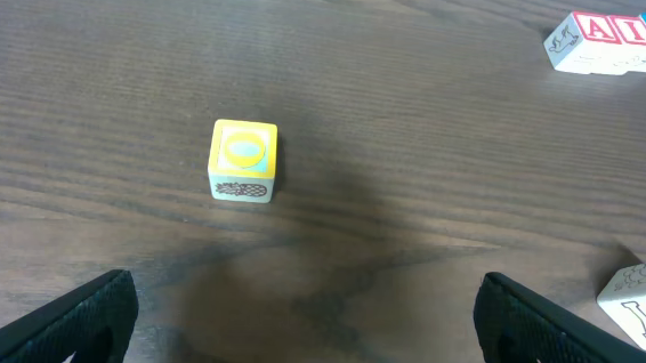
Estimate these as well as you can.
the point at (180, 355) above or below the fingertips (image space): Below
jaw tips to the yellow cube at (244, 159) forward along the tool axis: 8.2 cm
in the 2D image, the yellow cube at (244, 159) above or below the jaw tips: Above
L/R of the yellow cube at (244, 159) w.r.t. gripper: Left
